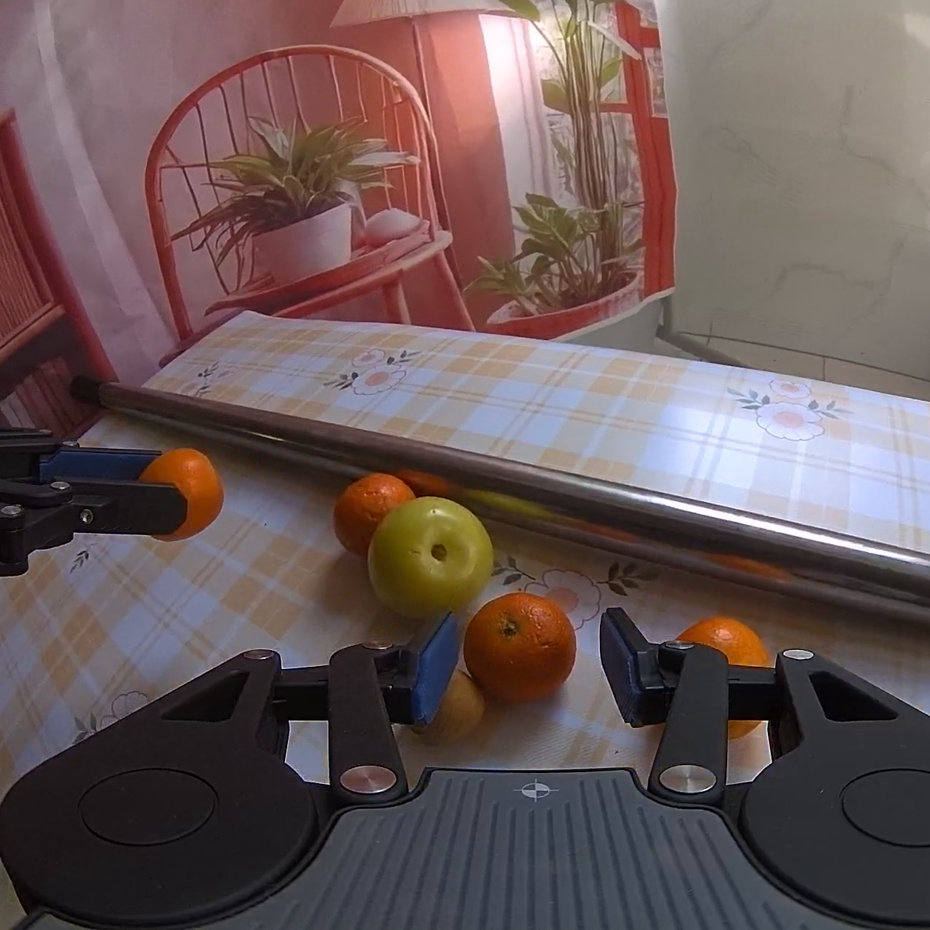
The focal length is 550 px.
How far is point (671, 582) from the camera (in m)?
0.208
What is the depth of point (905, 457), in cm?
23.8
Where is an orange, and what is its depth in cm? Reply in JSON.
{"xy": [519, 639], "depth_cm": 16.8}
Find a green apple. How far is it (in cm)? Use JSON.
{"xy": [430, 554], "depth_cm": 18.8}
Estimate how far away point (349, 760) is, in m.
0.060
